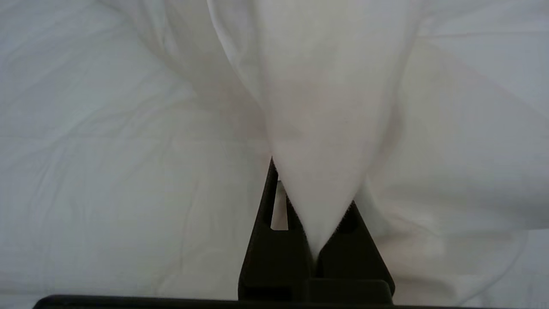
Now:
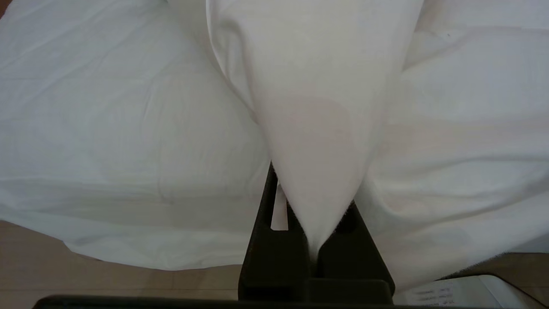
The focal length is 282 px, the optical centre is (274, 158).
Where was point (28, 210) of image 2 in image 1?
out of view
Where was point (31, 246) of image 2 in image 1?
out of view
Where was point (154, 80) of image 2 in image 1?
[51, 144]
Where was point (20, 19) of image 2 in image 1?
out of view
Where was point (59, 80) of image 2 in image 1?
out of view
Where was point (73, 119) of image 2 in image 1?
out of view
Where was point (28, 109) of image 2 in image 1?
out of view
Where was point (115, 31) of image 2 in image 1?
[20, 72]
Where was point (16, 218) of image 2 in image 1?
out of view
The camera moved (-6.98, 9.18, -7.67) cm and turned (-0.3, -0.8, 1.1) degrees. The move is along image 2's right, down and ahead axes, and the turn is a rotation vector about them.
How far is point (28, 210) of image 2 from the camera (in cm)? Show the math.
In image 1: out of view, so can't triangulate
Depth ~ 39.6 cm
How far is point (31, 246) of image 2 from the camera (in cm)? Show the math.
In image 1: out of view, so can't triangulate
Depth ~ 90.5 cm
